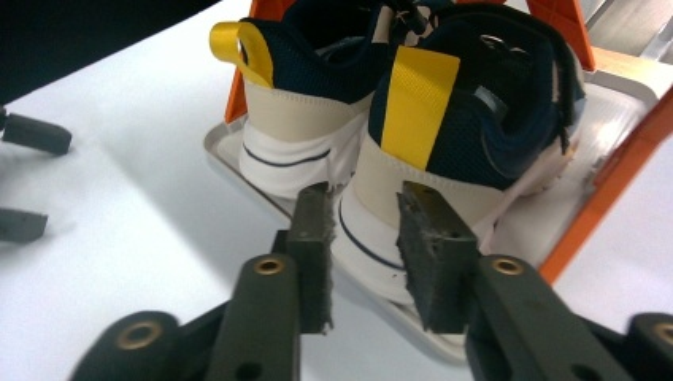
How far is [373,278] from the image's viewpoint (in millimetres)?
165

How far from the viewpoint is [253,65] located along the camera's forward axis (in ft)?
0.572

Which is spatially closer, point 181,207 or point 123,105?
point 181,207

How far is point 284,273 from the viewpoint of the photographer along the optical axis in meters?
0.068

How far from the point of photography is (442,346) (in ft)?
0.530

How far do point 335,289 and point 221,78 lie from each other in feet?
0.826

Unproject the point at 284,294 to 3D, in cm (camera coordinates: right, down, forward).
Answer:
(-0.9, 1.9, 6.2)

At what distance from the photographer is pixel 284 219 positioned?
0.218 m

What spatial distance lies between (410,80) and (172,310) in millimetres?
171

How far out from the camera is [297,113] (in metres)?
0.192

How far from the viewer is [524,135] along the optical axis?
130 mm

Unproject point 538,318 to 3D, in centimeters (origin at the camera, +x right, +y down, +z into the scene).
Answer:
(3.3, 2.1, 5.5)

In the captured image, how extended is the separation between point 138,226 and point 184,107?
132 mm

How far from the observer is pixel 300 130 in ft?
0.650

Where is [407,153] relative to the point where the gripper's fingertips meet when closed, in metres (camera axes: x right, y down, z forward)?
(0.019, -0.021, 0.022)

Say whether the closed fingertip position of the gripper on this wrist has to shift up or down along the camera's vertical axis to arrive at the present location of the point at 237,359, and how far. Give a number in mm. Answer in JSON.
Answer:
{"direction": "down", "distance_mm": 17}

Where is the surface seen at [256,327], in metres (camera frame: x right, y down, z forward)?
(-0.013, 0.022, 0.054)

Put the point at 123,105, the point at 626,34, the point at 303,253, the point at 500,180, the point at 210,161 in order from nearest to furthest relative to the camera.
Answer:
the point at 303,253, the point at 500,180, the point at 210,161, the point at 123,105, the point at 626,34

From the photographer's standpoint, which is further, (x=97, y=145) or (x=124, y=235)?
(x=97, y=145)

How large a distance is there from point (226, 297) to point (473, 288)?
6.05 inches

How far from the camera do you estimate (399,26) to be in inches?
7.83

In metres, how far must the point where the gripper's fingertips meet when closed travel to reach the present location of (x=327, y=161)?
0.103

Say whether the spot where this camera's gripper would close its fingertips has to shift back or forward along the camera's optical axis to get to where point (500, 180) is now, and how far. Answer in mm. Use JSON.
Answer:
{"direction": "forward", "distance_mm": 22}

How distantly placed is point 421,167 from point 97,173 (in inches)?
10.18

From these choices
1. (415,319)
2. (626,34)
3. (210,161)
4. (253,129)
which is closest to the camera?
(415,319)

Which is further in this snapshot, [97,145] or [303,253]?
[97,145]

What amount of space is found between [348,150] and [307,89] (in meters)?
0.050
